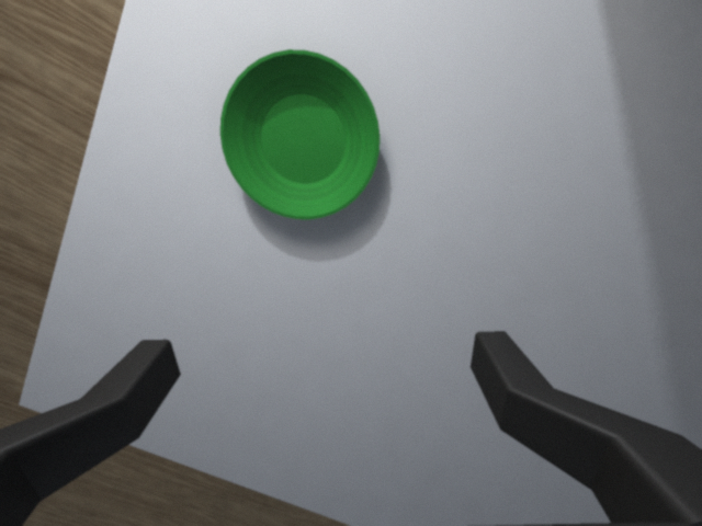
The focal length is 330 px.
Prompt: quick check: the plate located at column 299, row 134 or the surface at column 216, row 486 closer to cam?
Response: plate located at column 299, row 134

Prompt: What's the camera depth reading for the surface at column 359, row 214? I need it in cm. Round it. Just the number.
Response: 35

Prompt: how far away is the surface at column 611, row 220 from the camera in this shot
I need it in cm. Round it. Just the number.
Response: 35

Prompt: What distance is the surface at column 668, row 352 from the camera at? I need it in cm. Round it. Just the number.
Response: 42

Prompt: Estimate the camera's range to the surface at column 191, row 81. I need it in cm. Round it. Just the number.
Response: 30

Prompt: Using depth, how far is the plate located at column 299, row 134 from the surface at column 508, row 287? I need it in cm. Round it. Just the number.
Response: 28

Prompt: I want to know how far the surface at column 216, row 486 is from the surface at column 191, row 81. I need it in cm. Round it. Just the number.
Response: 178

